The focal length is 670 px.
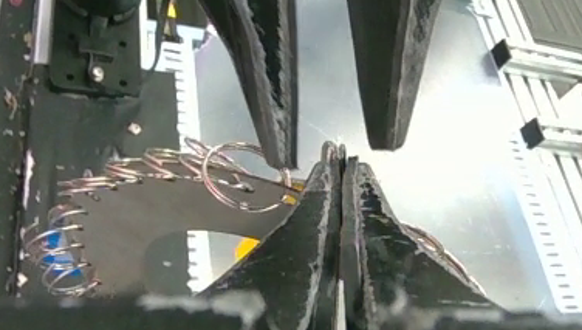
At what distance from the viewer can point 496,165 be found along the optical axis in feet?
2.279

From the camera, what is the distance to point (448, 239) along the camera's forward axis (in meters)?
0.618

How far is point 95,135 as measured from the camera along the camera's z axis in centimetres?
52.1

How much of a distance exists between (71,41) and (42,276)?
0.622ft

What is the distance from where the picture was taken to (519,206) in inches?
26.67

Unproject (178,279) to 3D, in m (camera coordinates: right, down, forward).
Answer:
(-0.078, 0.079, 0.493)

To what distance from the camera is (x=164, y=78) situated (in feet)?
1.879

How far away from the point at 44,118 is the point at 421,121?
359 millimetres

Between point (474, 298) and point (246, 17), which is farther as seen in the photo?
point (246, 17)

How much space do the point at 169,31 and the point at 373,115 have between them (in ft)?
1.560

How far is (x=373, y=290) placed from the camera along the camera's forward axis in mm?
78

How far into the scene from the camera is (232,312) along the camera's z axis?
3.5cm

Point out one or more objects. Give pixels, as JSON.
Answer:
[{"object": "fringe", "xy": [126, 177]}, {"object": "yellow key", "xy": [245, 247]}]

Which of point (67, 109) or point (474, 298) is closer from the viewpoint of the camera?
point (474, 298)

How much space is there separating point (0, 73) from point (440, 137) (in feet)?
1.336

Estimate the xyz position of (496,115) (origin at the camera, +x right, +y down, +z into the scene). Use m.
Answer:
(0.231, -0.056, 0.735)

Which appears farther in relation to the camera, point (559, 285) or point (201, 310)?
point (559, 285)

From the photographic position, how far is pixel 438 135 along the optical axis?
0.680m
